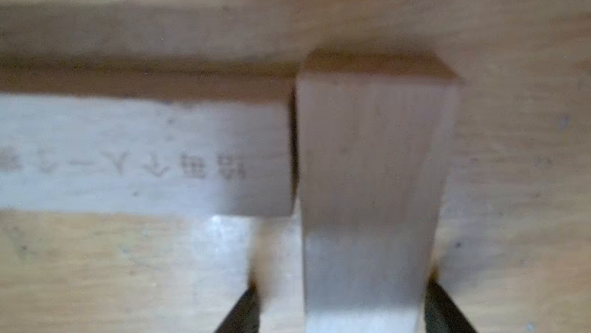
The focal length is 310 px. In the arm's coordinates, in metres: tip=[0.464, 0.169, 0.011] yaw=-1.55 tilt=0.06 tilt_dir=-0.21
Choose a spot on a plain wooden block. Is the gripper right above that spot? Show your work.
Plain wooden block: at (139, 143)
Going straight down, the gripper lands at: (334, 304)
Offset right in the picture ≈ -0.039 m
Offset up in the picture ≈ 0.058 m
Picture right, in the arm's axes = (cos(yaw), sin(yaw)) = (cos(-1.55), sin(-1.55)) = (0.021, -1.000)
Picture up, in the arm's axes = (-sin(yaw), cos(yaw)) = (1.000, 0.021)
Move = offset right × picture right + offset up × picture up = -0.039 × (0.021, -1.000) + 0.058 × (1.000, 0.021) = (0.057, 0.040) m
Goal = tip + move = (0.464, 0.169) + (0.057, 0.040) = (0.521, 0.209) m
Length of the move = √(0.057² + 0.040²) = 0.070 m
Lined up (within 0.02 m)? 0.070 ≥ 0.02, so no
